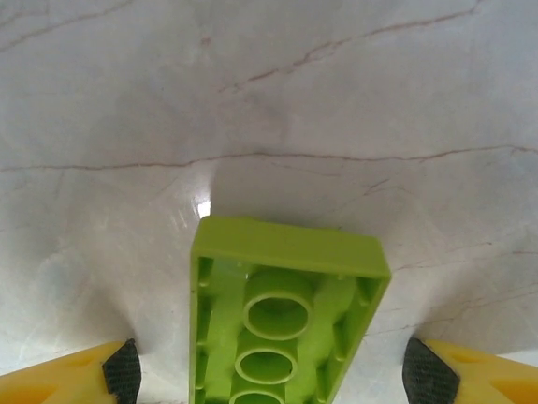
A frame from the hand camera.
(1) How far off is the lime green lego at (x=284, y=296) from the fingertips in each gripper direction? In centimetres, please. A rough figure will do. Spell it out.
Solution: right zero centimetres; up three centimetres; back two centimetres
